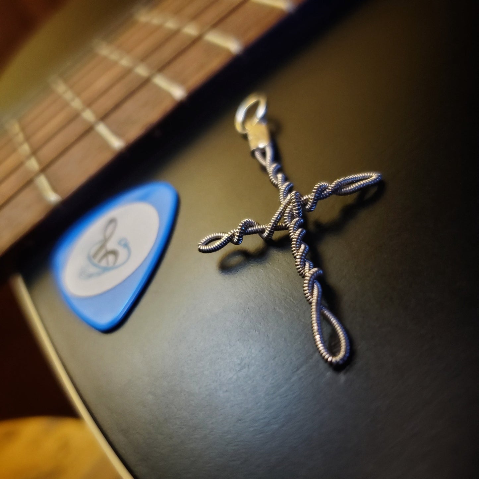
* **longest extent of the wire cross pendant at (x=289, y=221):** 0.047 m.
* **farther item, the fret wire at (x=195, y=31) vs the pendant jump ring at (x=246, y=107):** The fret wire.
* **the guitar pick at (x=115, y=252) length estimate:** 0.030 m.
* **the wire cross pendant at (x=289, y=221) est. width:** 0.032 m.
